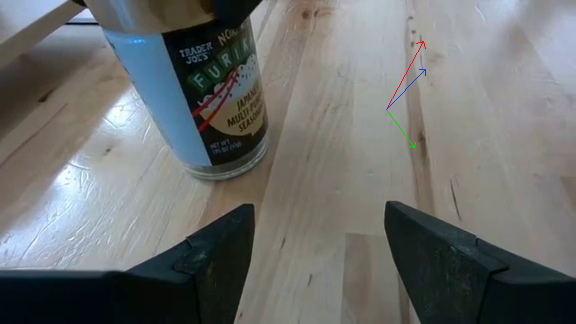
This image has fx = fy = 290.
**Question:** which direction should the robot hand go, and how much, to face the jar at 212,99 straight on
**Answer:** 0.044 meters left, then 0.039 meters up

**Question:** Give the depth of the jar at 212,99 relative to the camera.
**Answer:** 0.127 meters

